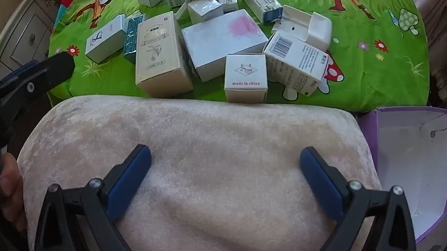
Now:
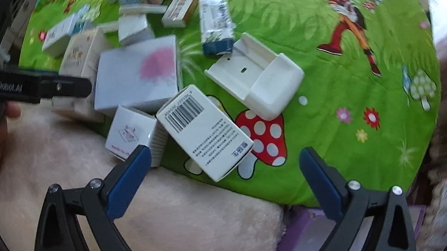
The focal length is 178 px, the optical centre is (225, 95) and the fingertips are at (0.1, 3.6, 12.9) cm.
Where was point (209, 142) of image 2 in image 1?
[305, 59]
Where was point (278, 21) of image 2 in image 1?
out of view
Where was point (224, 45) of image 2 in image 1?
[277, 13]
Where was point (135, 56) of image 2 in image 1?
[219, 24]
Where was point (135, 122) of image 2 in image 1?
[248, 60]
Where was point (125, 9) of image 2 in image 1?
out of view
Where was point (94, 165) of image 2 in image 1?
[218, 107]
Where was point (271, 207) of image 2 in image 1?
[348, 113]
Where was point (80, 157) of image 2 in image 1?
[199, 106]
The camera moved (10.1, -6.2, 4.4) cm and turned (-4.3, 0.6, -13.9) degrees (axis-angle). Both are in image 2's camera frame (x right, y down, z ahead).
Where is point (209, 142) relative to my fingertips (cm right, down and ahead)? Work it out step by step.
In image 1: (305, 59)
Lens distortion: too large to triangulate
Estimated depth ≈ 12.3 cm
Right of the camera ≈ -1.1 cm
Down from the camera ≈ 3.4 cm
Offset = (right, down, depth) - fingertips = (-1.1, 3.4, 12.3) - (0.1, 3.6, 12.9) = (-1.2, -0.2, -0.6) cm
Is that point where the fingertips would close? yes
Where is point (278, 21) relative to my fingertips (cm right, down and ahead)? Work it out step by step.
In image 1: out of view, so can't triangulate
Estimated depth ≈ 21.1 cm
Right of the camera ≈ 7.0 cm
Down from the camera ≈ -9.7 cm
Offset = (right, down, depth) - fingertips = (7.0, -9.7, 21.1) - (0.1, 3.6, 12.9) = (6.9, -13.3, 8.2) cm
Is that point where the fingertips would close? no
